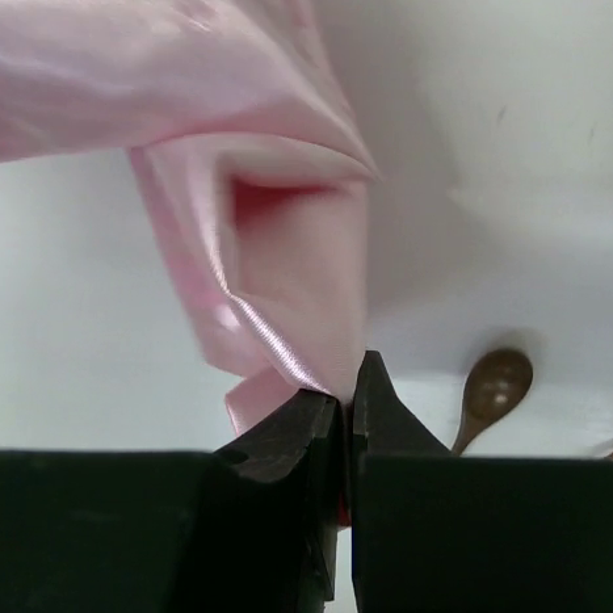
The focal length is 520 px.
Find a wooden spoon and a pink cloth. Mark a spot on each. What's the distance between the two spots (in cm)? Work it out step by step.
Wooden spoon: pixel (498, 383), depth ~ 28.1 cm
Pink cloth: pixel (209, 79), depth ~ 15.9 cm
Gap in the image plane ~ 16.6 cm
Depth gap = 28.1 - 15.9 = 12.2 cm
Distance = sqrt(gap in the image plane**2 + depth gap**2) = sqrt(16.6**2 + 12.2**2) = 20.6 cm
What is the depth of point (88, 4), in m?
0.150
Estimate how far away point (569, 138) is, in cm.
25.9
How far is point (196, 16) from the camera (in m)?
0.152
